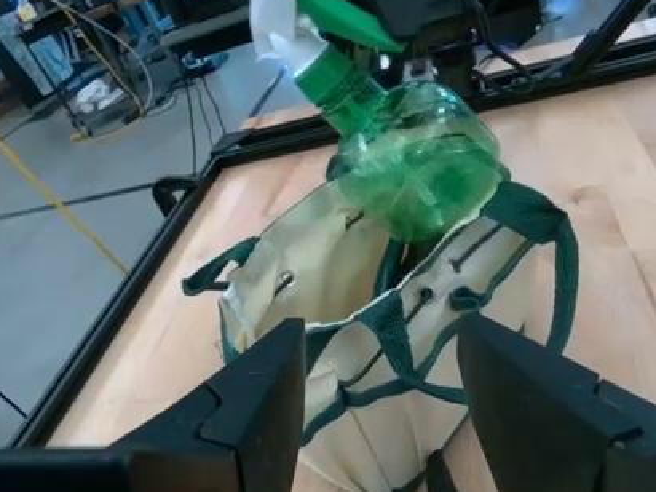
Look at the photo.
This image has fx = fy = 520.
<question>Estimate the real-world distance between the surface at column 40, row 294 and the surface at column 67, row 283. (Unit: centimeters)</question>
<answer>around 14.7 cm</answer>
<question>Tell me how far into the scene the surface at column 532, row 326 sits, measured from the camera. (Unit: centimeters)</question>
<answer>around 37.5 cm</answer>
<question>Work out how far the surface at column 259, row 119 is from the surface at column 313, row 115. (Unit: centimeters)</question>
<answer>around 13.0 cm</answer>
